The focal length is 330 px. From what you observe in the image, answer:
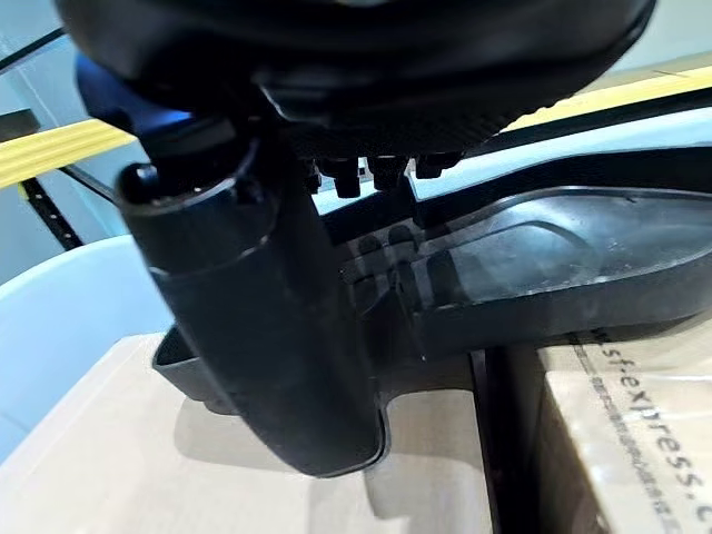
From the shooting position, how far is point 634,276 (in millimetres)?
97

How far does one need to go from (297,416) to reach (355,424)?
1.5cm

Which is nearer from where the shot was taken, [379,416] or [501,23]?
[501,23]

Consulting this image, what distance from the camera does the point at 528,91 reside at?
54mm

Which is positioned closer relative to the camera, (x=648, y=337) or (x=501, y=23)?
(x=501, y=23)

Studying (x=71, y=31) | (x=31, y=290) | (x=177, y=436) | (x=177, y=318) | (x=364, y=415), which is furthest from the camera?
(x=31, y=290)

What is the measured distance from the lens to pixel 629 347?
101 millimetres

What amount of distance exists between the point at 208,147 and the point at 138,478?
15.9 cm

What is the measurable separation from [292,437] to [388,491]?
51 millimetres

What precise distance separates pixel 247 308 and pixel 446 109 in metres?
0.050

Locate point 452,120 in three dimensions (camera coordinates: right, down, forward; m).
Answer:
(0.018, -0.028, 0.061)

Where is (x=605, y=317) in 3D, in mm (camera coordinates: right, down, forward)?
(77, 14, 103)

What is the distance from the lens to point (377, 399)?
89 mm

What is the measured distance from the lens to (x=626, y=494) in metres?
0.071

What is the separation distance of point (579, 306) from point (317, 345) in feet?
0.273

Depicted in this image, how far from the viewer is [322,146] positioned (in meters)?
0.065

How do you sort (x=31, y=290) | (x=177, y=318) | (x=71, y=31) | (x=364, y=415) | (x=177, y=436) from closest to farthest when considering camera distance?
(x=71, y=31) < (x=177, y=318) < (x=364, y=415) < (x=177, y=436) < (x=31, y=290)

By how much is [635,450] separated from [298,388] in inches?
3.17

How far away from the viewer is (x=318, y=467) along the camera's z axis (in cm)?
8.6

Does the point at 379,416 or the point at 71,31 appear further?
the point at 379,416

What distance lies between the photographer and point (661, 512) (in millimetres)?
67

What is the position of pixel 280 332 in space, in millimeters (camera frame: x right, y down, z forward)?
(-15, 11, 66)

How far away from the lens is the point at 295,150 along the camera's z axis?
0.064 meters
